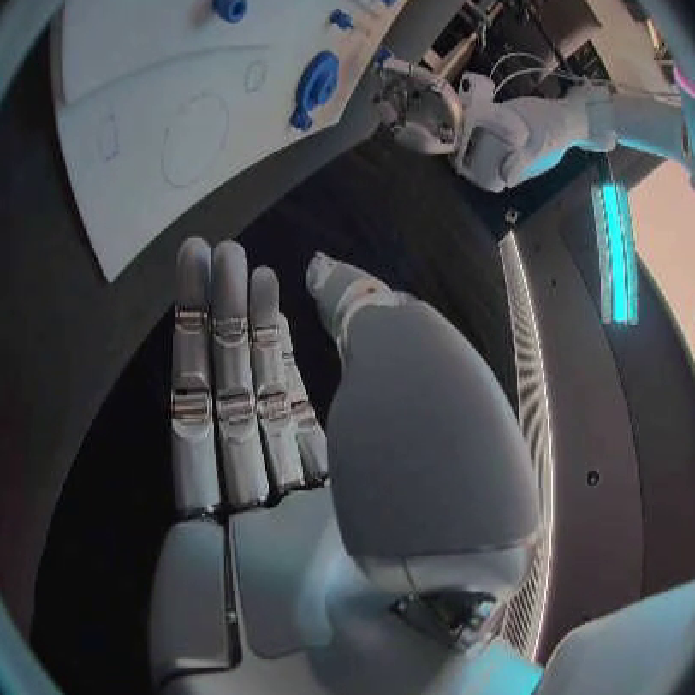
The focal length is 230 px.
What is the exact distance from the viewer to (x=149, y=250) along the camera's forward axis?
0.153 metres

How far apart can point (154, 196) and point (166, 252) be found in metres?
0.076

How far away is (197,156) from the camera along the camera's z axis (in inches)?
5.30

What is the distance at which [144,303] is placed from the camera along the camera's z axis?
18.1 cm

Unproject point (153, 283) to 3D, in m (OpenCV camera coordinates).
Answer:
(-0.196, -0.053, 0.181)

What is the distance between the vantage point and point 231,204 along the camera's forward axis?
24.9 cm

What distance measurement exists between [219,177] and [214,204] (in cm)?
4.5

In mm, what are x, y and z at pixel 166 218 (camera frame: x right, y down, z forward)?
(-150, -87, 146)

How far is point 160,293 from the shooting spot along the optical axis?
0.203 meters

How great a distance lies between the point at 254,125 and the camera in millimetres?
171

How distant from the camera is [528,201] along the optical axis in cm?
197.9

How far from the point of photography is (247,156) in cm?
19.9

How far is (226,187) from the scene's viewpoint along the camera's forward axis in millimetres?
216

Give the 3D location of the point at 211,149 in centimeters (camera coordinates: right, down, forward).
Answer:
(-11.1, -13.1, 14.4)
